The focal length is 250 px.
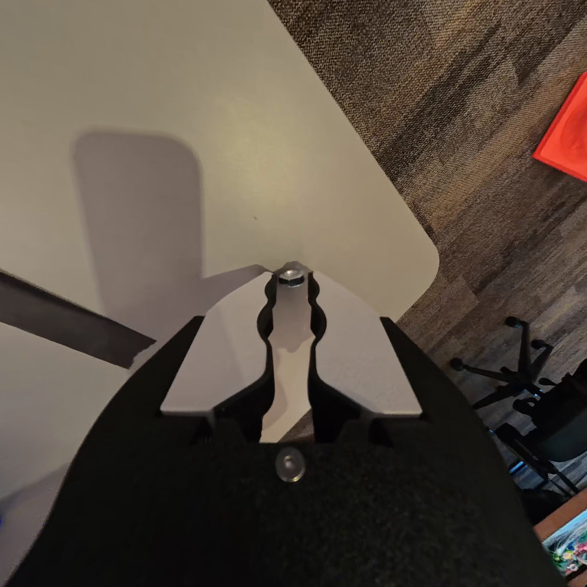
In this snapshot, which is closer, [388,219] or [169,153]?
[169,153]

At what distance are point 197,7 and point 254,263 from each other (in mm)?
104

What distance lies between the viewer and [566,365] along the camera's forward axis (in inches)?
72.85

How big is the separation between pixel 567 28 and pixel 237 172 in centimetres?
145.8

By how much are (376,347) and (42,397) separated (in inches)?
7.16

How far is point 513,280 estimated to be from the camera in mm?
1289

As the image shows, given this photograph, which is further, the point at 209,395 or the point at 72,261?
the point at 72,261

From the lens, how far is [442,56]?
30.56 inches

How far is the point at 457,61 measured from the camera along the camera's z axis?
0.792 metres

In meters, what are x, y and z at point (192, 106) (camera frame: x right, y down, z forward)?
(-0.043, -0.079, 0.105)

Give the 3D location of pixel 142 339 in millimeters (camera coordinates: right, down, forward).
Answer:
(-87, 26, 141)

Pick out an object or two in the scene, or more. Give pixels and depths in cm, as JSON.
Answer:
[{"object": "pale tabletop", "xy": [190, 127], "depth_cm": 10.8}, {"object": "small silver hex nut", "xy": [291, 277], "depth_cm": 13.9}]

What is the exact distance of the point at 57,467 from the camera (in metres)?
0.160

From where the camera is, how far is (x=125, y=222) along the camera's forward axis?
115mm

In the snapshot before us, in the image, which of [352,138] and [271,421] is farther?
[271,421]

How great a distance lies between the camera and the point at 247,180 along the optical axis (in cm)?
12.2

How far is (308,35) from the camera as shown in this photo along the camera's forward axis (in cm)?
67.0

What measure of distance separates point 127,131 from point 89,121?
0.013m
